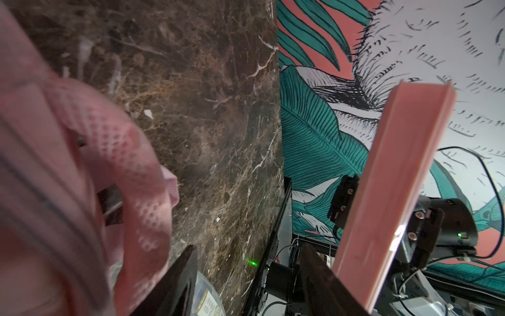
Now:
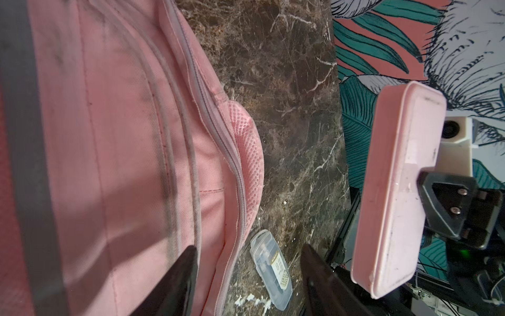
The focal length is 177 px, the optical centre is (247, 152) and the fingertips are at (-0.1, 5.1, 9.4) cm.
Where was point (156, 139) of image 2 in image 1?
out of view
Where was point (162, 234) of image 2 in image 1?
out of view
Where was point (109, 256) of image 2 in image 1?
out of view
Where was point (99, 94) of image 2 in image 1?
out of view
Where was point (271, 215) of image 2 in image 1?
[199, 242]
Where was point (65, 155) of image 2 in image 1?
out of view
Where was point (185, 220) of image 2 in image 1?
out of view
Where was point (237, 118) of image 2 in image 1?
[91, 128]
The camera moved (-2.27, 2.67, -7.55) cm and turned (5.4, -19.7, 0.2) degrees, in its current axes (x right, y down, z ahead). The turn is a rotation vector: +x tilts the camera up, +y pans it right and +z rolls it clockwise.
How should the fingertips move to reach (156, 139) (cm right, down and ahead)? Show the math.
In image 1: out of view, so can't triangulate
Depth ≈ 10.2 cm
Right of the camera = (x - centre x) * depth / focal length = (156 - 247) * 10.2 / 177 = -5.2 cm
Down from the camera = (y - centre y) * depth / focal length = (139 - 152) * 10.2 / 177 = -0.7 cm
Offset = (right, down, depth) - fingertips = (-5.2, -0.7, 10.2) - (-0.1, 5.1, 9.4) = (-5.1, -5.8, 0.8) cm
Would the fingertips close on that exact spot? no
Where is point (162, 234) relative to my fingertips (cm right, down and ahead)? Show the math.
In image 1: out of view, so can't triangulate
Depth ≈ 10.4 cm
Right of the camera ≈ -5.0 cm
Down from the camera ≈ 4.5 cm
Offset = (right, down, depth) - fingertips = (-5.0, 4.5, 10.4) - (-0.1, 5.1, 9.4) = (-4.9, -0.6, 1.0) cm
Would the fingertips close on that exact spot? maybe
